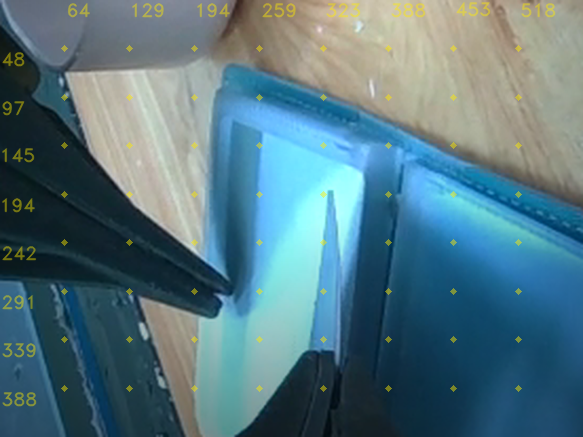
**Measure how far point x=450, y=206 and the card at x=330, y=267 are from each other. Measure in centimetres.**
3.4 centimeters.

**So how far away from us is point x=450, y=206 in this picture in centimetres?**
16.7 centimeters.

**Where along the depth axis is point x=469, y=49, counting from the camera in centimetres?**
17.3 centimeters.

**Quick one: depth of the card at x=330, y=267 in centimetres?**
19.0 centimeters.

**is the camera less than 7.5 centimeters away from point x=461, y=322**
No.

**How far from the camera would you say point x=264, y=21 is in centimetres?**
24.0 centimeters.

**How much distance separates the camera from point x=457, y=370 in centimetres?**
16.9 centimeters.

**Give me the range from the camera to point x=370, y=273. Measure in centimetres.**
18.5 centimeters.

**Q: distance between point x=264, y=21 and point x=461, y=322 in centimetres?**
10.8 centimeters.

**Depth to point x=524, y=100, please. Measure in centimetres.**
16.1 centimeters.

